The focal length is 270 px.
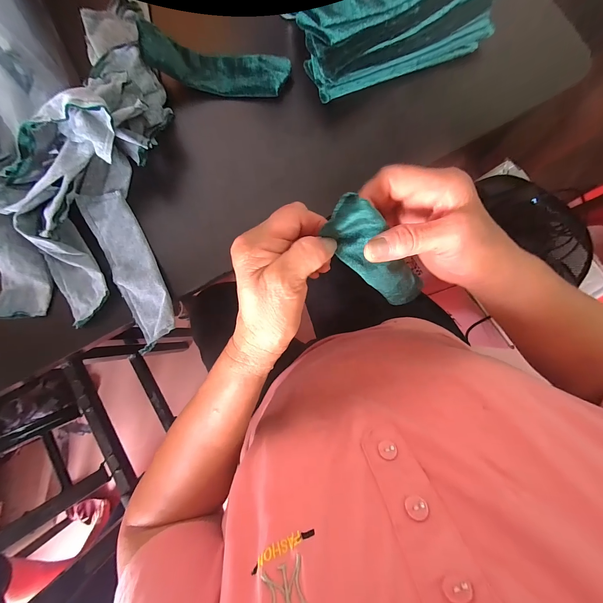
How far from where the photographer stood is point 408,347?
0.986 feet

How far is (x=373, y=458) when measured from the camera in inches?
7.57

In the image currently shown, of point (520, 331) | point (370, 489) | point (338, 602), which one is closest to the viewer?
point (338, 602)

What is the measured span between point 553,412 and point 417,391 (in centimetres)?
8.5

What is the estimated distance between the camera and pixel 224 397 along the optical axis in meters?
0.221

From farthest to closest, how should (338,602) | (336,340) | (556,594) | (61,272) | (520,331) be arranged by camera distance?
1. (336,340)
2. (61,272)
3. (520,331)
4. (338,602)
5. (556,594)

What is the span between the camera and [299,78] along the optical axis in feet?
1.058

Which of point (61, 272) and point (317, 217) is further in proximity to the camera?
point (61, 272)

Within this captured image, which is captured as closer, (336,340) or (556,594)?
(556,594)

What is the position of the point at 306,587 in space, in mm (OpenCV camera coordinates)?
(2, 152, 143)

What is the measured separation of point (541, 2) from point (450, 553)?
1.596ft

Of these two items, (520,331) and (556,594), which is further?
(520,331)

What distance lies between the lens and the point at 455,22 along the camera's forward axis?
0.268 m

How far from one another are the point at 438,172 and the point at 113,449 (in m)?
0.711

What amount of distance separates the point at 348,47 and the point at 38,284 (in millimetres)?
419

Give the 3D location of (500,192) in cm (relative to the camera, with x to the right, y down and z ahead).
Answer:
(40.9, -22.3, 55.4)

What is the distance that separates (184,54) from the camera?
0.313 meters

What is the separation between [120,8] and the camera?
31.9cm

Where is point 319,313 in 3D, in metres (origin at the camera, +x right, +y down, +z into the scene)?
(0.037, 0.026, 0.552)

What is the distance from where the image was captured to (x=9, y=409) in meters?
0.926

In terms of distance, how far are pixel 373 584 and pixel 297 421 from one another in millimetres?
133

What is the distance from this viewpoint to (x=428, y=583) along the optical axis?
12.9 cm

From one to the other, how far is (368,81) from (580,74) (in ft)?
0.708
